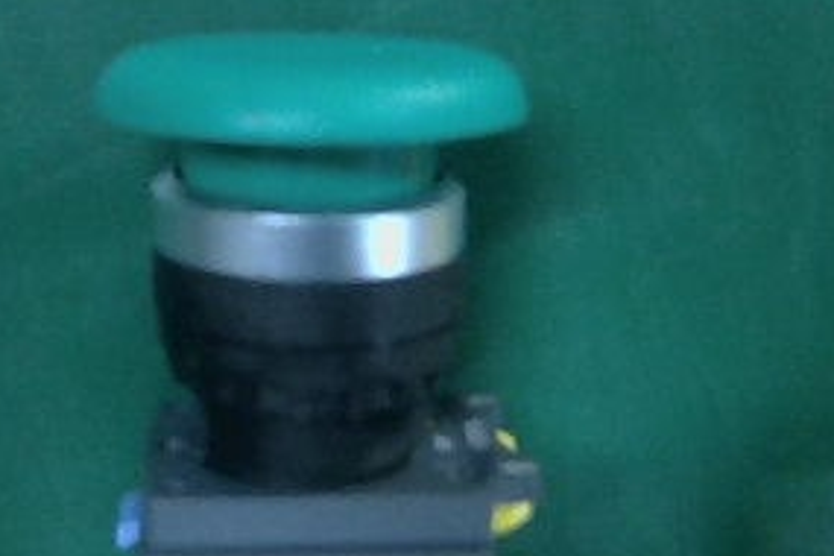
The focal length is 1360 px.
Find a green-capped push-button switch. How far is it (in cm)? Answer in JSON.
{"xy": [299, 121], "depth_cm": 11.0}
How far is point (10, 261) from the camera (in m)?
0.141
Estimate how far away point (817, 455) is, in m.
0.147
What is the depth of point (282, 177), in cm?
11.3
